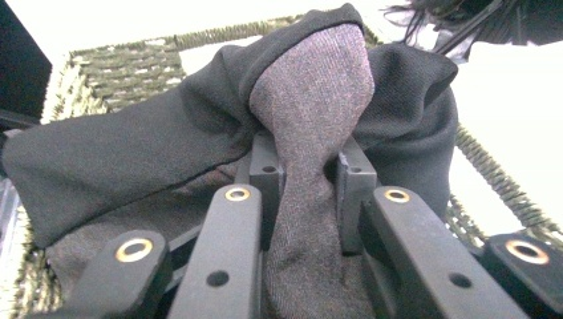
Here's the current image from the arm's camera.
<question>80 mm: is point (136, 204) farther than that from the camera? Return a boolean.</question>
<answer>true</answer>
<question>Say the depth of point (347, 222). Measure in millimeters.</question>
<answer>It's 88 mm away.</answer>
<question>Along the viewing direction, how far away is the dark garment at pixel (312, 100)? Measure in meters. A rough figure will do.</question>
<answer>Estimated at 0.09 m.</answer>
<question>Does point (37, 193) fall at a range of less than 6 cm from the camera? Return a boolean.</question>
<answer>false</answer>
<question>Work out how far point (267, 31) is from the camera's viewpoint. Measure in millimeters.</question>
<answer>That's 268 mm.</answer>
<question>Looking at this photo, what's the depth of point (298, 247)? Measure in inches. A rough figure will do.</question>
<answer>Around 3 in.</answer>
